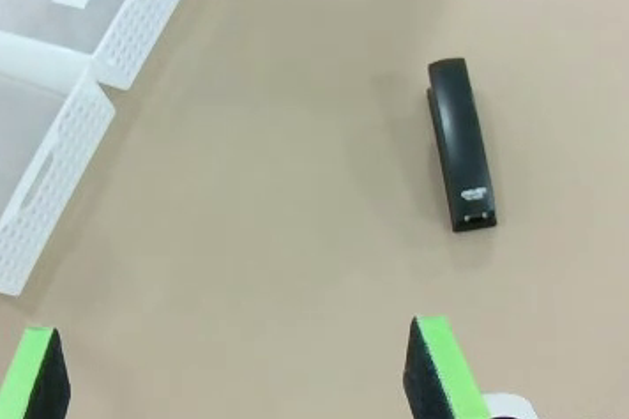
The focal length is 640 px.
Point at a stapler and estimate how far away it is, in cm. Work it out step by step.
Pixel: (460, 145)
Endpoints: (444, 59), (476, 229)
Size in pixels = sqrt((476 - 444)^2 + (229 - 59)^2) = 173 px
Physical size ≈ 12.2 cm
Depth = focal length * physical size / size in pixels = 640 * 12.2 / 173 = 45.1 cm
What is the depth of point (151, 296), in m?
0.500
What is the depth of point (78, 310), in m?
0.516
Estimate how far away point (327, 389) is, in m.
0.425
